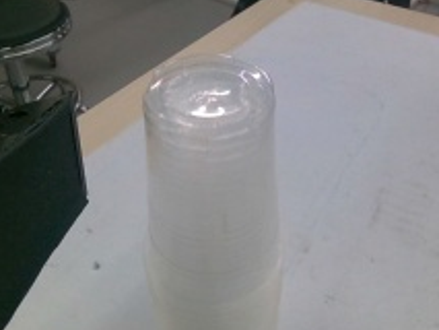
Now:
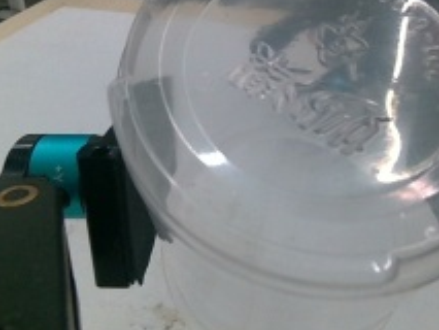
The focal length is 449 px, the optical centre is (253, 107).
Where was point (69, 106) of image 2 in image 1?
[339, 104]
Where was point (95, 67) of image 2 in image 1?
[351, 68]
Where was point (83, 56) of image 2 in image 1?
[337, 56]
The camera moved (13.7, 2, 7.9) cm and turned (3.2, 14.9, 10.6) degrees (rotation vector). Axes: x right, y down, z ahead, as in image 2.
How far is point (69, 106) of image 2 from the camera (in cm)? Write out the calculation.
In image 1: (339, 104)
Lens distortion: small
Corrected for the turn = (339, 104) rotated by (-3.2, -14.9, -10.6) degrees = (222, 124)
Parallax in x = 222 - 69 = 153 px
Pixels from centre = 222 - 253 = -31 px
Depth = (focal length × move right - pixels from centre × move ahead) / parallax = (449 × 13.7 - (-31) × 7.9) / 153 = (6151.3 - (-244.9)) / 153 = 6396.2 / 153 = 41.8 cm
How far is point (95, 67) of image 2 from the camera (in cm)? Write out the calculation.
In image 1: (351, 68)
Lens distortion: small
Corrected for the turn = (351, 68) rotated by (-3.2, -14.9, -10.6) degrees = (227, 87)
Parallax in x = 227 - 95 = 132 px
Pixels from centre = 227 - 253 = -26 px
Depth = (focal length × move right - pixels from centre × move ahead) / parallax = (449 × 13.7 - (-26) × 7.9) / 132 = (6151.3 - (-205.4)) / 132 = 6356.7 / 132 = 48.2 cm
